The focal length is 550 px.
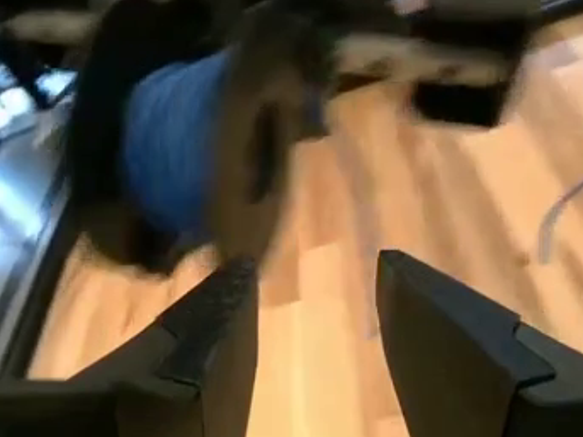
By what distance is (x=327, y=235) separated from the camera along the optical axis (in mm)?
500

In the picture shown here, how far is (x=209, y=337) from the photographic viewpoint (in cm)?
7.1

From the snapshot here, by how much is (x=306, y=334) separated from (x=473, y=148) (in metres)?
0.228

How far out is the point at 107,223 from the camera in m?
0.129

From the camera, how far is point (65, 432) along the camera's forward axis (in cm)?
3.5

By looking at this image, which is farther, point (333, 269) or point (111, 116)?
point (333, 269)

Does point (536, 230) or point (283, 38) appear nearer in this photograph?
point (283, 38)

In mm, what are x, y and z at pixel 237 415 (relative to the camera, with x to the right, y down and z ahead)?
(-8, 28, 81)

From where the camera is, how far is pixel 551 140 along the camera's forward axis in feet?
1.580

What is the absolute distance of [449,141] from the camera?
526 millimetres

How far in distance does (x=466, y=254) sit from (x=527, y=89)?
20.4 centimetres

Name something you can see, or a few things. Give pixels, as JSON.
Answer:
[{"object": "spool", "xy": [179, 157]}]

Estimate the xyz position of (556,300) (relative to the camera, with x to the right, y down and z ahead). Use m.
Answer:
(0.178, 0.054, 0.382)

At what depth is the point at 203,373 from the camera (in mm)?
62

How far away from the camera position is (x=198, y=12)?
0.530ft

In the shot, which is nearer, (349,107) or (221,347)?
(221,347)

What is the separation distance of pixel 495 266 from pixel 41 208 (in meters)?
2.438

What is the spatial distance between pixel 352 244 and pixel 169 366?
0.424 m
